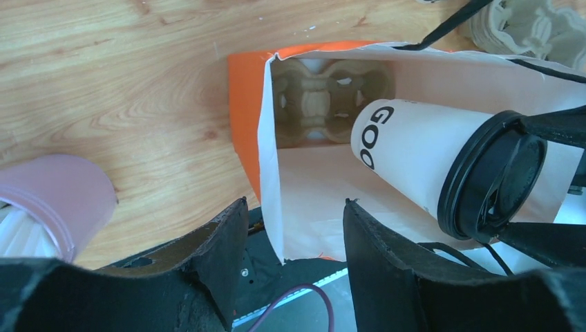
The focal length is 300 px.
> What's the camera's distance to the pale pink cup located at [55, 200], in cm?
23.9
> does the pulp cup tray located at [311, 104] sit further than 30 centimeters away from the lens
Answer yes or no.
Yes
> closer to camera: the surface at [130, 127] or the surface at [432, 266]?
surface at [432, 266]
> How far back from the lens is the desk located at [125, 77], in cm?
34.5
